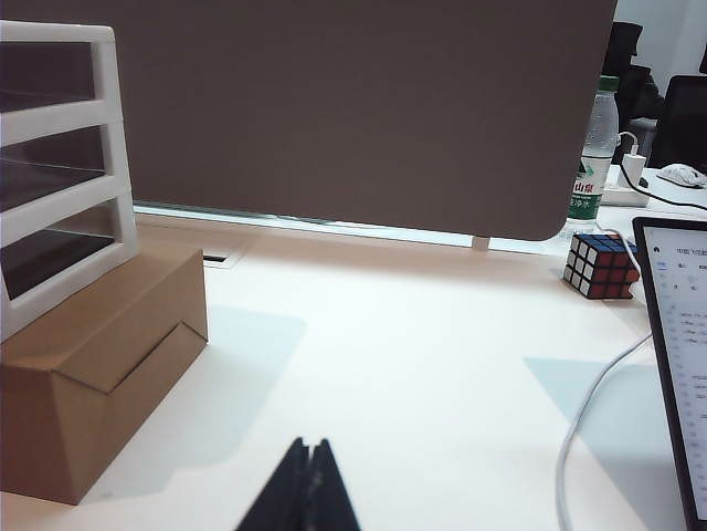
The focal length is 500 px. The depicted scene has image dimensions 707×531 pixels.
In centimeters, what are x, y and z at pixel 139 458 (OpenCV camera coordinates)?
(-13.7, 12.1, 31.5)

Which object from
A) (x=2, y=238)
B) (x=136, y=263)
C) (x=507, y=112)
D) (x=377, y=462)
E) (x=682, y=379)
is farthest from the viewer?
(x=507, y=112)

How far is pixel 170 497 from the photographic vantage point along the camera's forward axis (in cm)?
29.1

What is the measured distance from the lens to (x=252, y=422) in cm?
35.1

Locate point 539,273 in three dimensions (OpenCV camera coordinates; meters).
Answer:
(0.220, 0.012, 0.617)

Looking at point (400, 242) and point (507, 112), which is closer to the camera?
point (507, 112)

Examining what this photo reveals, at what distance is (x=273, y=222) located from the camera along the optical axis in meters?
0.720

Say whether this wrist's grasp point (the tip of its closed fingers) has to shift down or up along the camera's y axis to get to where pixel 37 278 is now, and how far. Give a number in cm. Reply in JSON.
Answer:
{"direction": "up", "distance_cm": 2.9}

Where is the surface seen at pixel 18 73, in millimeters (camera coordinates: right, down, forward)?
(-180, -100, 264)

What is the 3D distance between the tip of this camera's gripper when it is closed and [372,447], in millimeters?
255

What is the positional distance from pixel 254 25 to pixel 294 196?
0.207 metres

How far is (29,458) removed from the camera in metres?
0.272

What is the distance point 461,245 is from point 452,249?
0.022 metres

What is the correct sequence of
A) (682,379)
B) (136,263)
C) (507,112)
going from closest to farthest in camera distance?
(682,379) → (136,263) → (507,112)

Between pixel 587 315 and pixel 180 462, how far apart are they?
1.349 ft

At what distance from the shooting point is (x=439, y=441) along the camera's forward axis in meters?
0.345

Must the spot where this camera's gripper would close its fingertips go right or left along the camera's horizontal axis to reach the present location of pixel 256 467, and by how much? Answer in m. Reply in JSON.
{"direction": "left", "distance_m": 0.055}

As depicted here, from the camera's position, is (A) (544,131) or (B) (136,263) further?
(A) (544,131)

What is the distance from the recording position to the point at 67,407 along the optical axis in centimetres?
26.2

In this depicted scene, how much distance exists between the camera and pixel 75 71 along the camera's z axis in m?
0.299

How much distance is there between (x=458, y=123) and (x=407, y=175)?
0.088 metres

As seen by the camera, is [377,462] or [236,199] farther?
[236,199]

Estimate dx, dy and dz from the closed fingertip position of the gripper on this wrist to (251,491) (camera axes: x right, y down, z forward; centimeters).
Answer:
(-5.5, 9.7, 20.2)

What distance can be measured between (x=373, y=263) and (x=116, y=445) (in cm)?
36.1

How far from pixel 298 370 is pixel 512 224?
36.7 centimetres

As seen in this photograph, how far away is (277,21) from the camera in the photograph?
0.579 metres

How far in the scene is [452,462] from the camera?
1.078 ft
